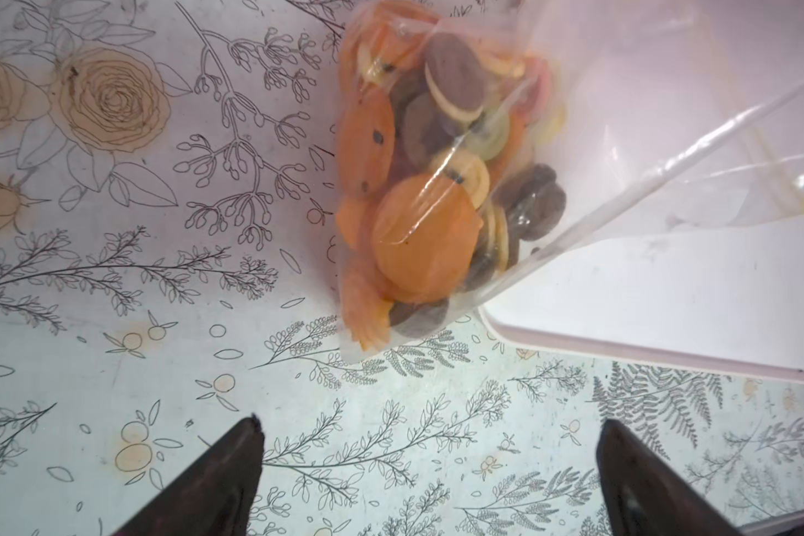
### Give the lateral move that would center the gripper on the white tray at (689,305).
183 mm to the right

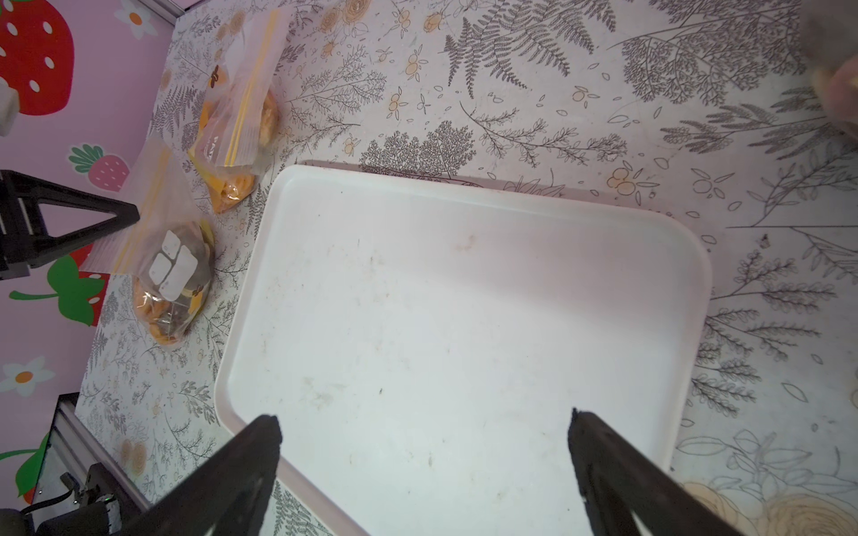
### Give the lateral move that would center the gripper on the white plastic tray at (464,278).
29 mm to the right

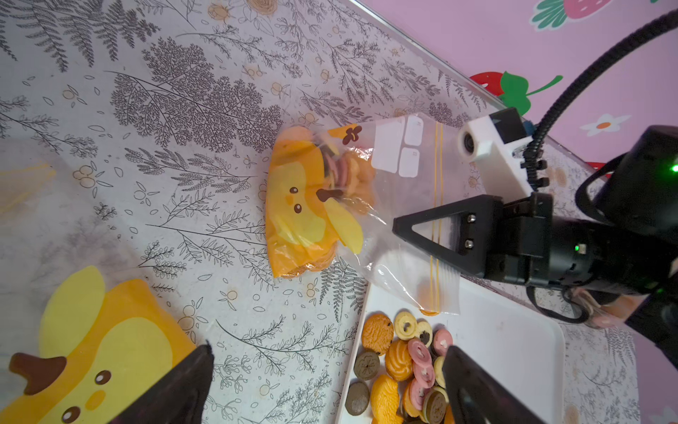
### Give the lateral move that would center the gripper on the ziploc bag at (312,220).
16 mm to the left

